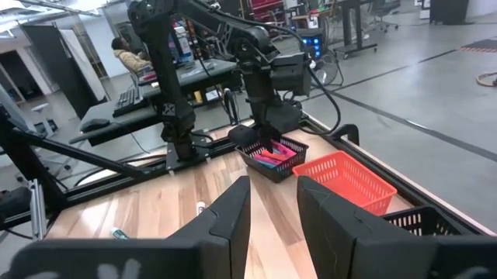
Left or right: where is the black basket @ <280, 173> relative to the jaws?
[A] left
[B] right
Answer:
B
Along the tool's pointing axis, how far past the tip is the black basket @ <280, 173>?
[A] 38.9 cm
[B] 25.7 cm
Answer:
A
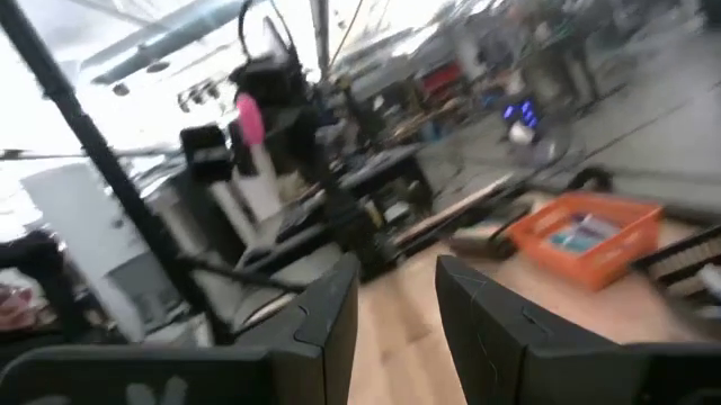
Left or right: where is the basket @ <592, 268> relative to the jaws?
[A] right
[B] left
Answer:
A
Along the tool's pointing axis, how far past the tip is the basket @ <592, 268>?
[A] 37.1 cm
[B] 24.4 cm
Answer:
B
